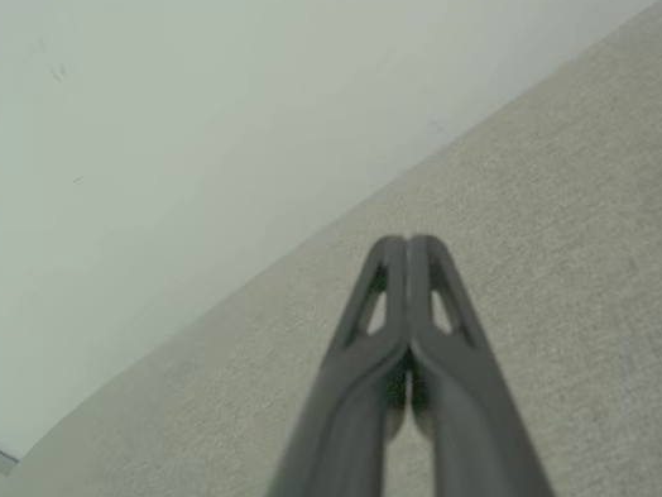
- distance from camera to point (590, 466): 0.199 m
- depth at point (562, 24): 0.578 m
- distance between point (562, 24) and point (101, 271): 0.655 m
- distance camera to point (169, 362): 0.576 m
